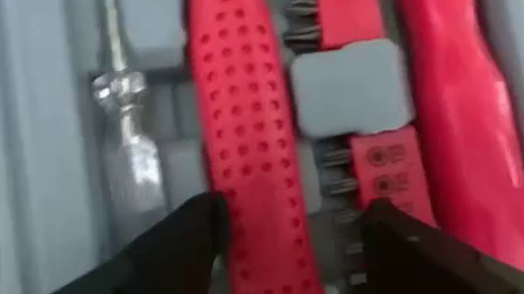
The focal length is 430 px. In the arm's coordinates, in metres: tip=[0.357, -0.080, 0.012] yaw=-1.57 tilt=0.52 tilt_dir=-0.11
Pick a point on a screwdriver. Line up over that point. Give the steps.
Screwdriver: at (249, 127)
Spot straight below the gripper: (292, 219)
Gap right in the image ≈ -0.011 m
Gap up in the image ≈ 0.022 m
Image right, in the arm's axes = (cos(yaw), sin(yaw)) = (cos(-1.57), sin(-1.57)) = (0.001, -1.000)
Image up, in the arm's axes = (-sin(yaw), cos(yaw)) = (1.000, 0.001)
Move = gap right × image right + gap up × image up = -0.011 × (0.001, -1.000) + 0.022 × (1.000, 0.001) = (0.022, 0.011) m
Goal = tip + move = (0.357, -0.080) + (0.022, 0.011) = (0.379, -0.069) m
Length of the move = √(0.022² + 0.011²) = 0.025 m
Lined up already (within 0.02 m)? 0.025 ≥ 0.02, so no
